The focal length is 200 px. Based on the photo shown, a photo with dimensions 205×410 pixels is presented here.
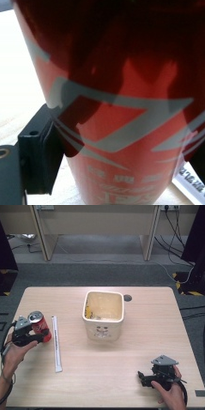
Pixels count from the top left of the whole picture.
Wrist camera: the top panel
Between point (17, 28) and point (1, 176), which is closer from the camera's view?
point (1, 176)

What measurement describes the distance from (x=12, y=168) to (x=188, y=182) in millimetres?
135

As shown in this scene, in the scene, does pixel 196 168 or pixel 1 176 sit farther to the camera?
pixel 196 168

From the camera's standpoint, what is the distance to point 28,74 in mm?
244

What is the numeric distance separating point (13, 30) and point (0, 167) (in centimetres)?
29.1

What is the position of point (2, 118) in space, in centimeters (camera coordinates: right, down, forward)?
(-10.0, 1.6, 20.5)

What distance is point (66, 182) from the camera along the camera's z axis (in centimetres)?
16.6

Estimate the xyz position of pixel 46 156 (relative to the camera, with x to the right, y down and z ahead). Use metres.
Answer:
(-0.020, 0.019, 0.073)

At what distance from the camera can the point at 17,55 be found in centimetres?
26.7

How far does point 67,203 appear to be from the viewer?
156 millimetres

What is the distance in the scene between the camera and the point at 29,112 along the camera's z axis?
209 mm

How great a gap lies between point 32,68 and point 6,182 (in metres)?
0.214

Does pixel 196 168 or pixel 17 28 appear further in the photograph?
pixel 17 28

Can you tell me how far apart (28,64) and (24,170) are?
0.680ft

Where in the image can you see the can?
[129, 103]

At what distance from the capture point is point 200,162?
0.279 feet

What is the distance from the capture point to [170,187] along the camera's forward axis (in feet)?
0.532

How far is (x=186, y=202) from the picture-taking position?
0.509 feet
